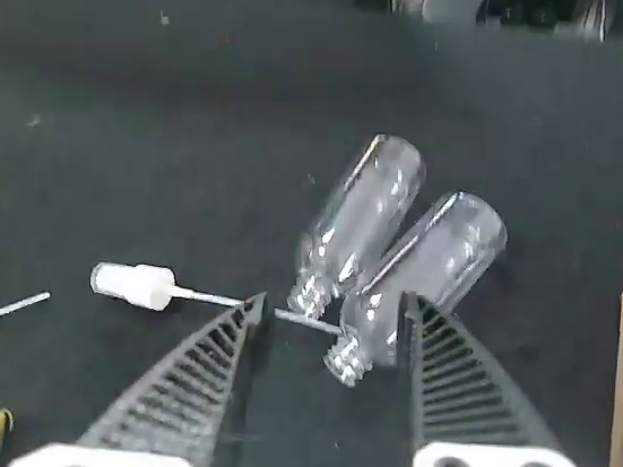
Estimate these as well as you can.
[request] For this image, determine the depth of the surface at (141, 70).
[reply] 38.5 cm.
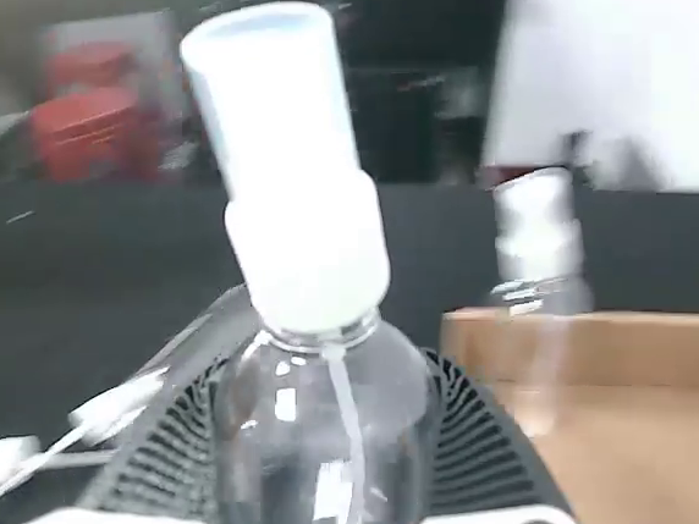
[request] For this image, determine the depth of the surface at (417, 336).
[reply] 33.8 cm.
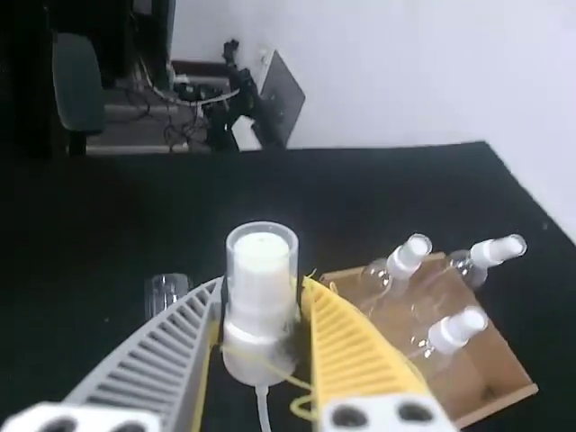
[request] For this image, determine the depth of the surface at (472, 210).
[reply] 60.5 cm.
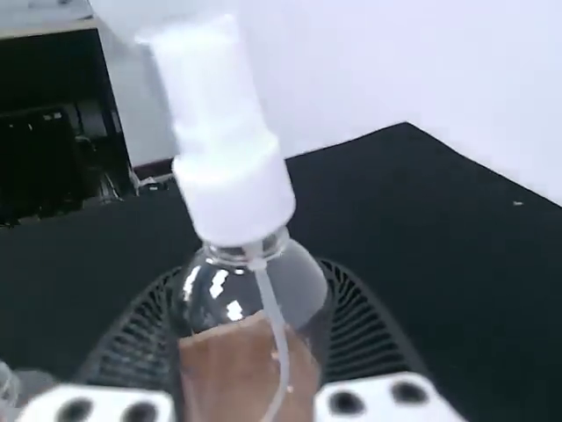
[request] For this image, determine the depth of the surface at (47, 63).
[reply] 158.9 cm.
